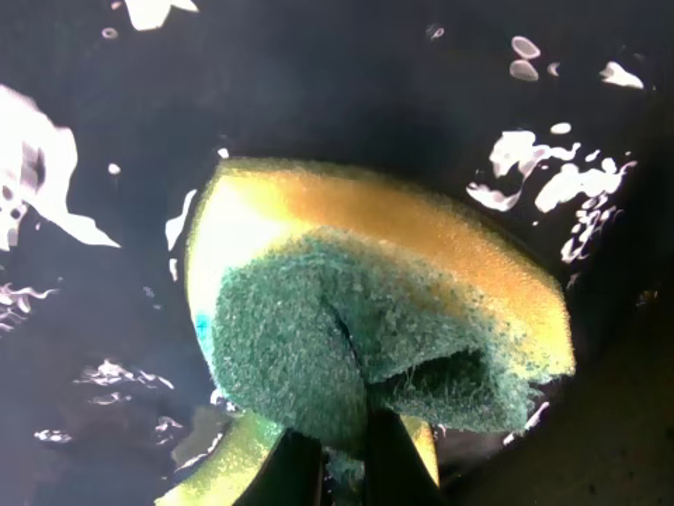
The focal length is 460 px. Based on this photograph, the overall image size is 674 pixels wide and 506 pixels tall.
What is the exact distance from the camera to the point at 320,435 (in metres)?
0.075

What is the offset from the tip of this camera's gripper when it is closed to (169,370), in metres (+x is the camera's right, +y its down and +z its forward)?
(-0.040, -0.007, 0.011)

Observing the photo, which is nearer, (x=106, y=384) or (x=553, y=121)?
(x=553, y=121)

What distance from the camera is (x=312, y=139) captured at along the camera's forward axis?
78 millimetres

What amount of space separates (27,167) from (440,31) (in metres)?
0.072

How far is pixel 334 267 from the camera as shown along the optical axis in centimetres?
7.3

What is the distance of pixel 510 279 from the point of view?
3.05 inches

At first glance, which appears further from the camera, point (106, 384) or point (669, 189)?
point (106, 384)

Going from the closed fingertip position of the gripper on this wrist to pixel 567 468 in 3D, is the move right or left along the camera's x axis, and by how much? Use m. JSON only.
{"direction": "right", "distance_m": 0.054}

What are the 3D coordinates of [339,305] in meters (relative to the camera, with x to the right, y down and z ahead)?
(0.000, 0.009, 0.076)

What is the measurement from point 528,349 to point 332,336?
0.034 m

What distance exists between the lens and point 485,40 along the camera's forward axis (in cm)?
7.2

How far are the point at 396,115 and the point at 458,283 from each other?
1.17 inches

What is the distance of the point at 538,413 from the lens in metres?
0.117

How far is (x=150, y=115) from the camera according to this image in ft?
0.245

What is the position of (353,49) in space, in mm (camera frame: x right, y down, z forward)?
(3, -32, 71)

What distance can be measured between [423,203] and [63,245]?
67 millimetres

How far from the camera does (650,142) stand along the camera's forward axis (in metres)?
0.082

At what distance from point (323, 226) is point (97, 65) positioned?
43mm

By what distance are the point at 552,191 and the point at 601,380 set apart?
51 millimetres

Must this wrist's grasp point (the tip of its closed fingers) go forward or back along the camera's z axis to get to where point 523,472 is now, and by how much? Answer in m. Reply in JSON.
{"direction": "forward", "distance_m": 0.023}

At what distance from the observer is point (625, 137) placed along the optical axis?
0.082 meters

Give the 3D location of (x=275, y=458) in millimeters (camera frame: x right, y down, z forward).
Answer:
(-9, 30, 66)

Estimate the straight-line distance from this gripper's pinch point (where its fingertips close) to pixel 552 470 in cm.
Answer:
5.8

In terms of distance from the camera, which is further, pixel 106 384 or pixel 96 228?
pixel 106 384
